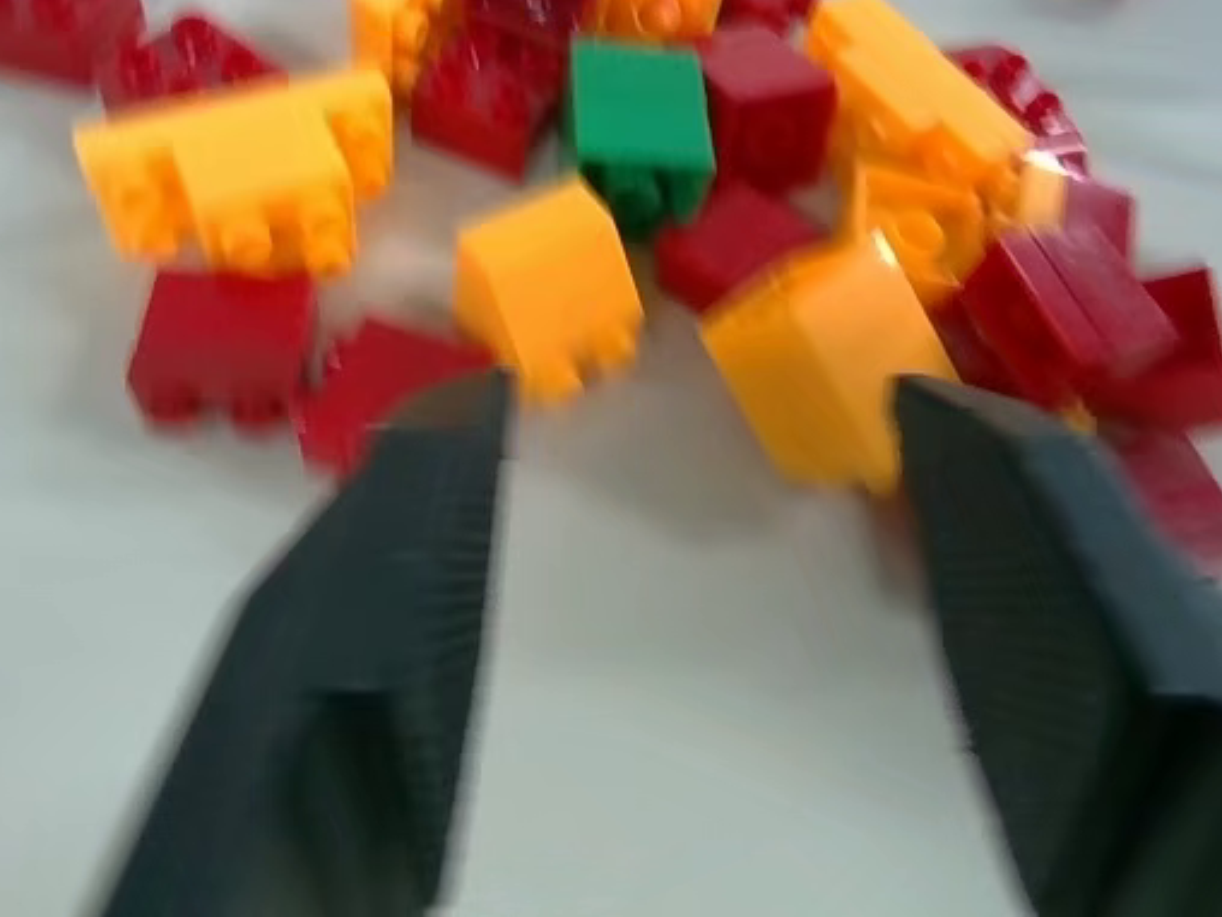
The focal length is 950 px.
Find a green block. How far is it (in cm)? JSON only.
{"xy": [638, 121], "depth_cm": 20.3}
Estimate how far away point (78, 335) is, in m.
0.19
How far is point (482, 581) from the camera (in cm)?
7.8
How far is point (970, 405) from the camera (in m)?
0.09
